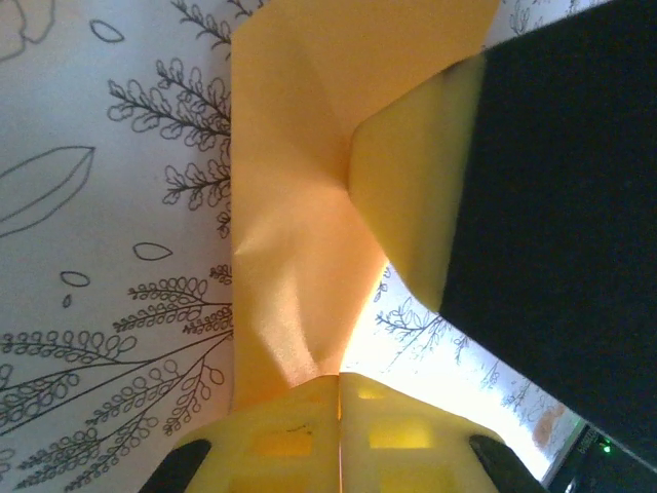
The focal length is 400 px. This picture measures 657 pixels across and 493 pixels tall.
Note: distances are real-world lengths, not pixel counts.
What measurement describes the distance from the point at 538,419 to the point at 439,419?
0.785ft

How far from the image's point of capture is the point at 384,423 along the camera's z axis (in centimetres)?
7.1

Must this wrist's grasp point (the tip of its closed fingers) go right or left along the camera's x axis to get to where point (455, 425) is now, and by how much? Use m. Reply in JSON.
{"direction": "right", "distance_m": 0.019}

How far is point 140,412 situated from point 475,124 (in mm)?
80

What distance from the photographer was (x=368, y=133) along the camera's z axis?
7.6 centimetres

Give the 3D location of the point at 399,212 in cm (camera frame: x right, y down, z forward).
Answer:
(1.1, -0.6, 6.3)

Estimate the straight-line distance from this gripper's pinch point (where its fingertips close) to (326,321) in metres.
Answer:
0.018

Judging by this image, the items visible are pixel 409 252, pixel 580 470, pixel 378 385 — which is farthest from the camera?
pixel 580 470

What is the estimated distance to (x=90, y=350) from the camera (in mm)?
71

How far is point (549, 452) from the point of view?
11.64 inches

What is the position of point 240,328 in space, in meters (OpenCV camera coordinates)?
(-0.021, 0.018, 0.090)

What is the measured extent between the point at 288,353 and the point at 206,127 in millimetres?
55

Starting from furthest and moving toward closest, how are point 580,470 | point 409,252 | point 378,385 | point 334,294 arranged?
1. point 580,470
2. point 334,294
3. point 378,385
4. point 409,252

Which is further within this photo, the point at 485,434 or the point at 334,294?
the point at 334,294

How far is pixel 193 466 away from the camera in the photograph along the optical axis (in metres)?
0.057

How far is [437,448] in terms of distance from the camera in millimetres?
60

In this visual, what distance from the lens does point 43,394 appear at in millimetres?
67

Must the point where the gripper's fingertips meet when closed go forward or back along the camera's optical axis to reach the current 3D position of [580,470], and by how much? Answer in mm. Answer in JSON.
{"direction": "forward", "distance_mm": 244}

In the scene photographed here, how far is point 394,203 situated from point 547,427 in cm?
28.7

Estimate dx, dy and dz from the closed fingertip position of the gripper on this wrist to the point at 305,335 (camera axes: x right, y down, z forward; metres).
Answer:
(-0.008, -0.012, 0.006)

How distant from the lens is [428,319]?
0.144 metres

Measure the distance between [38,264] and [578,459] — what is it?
0.416 meters

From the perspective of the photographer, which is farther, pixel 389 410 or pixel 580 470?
pixel 580 470

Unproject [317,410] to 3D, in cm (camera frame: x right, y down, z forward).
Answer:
(-0.3, 3.0, 7.3)

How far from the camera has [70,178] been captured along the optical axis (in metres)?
0.064

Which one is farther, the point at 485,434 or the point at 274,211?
the point at 274,211

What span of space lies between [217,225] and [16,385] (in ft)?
0.140
